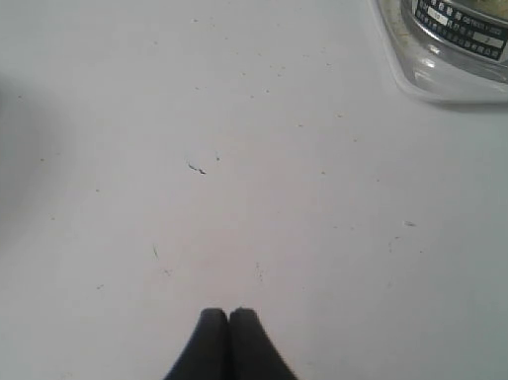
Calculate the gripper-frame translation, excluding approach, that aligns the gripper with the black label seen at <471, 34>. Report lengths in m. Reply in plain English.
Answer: Roughly 0.177m to the right and 0.070m up.
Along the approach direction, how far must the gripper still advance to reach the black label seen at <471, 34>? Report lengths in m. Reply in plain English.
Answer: 0.272m.
